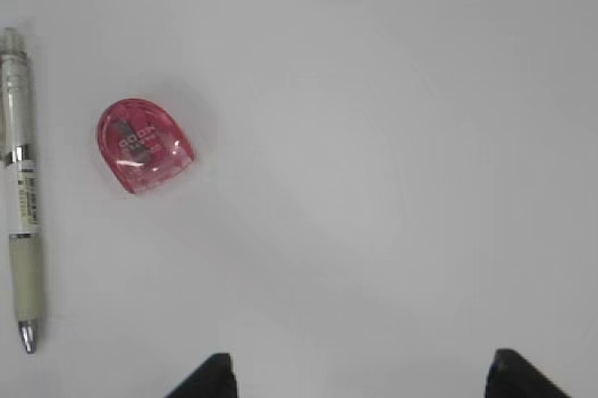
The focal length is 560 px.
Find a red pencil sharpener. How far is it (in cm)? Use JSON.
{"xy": [143, 147], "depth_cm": 26.5}
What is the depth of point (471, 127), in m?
0.327
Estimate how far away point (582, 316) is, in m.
0.351
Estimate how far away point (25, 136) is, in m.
0.258
